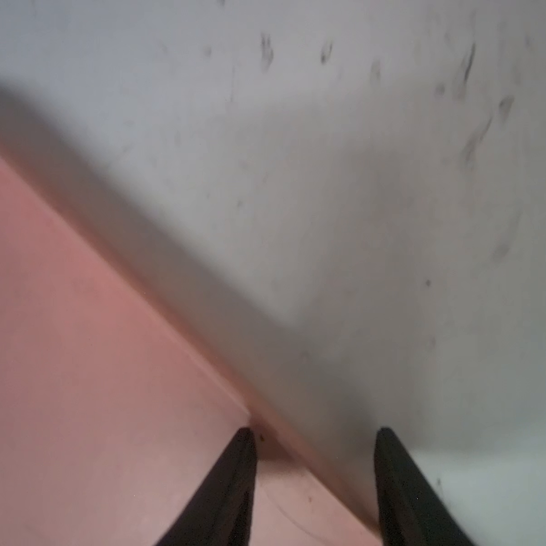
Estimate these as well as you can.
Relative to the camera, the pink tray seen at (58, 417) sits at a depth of 95 millimeters.
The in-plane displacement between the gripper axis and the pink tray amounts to 79 millimeters left and 7 millimeters up.
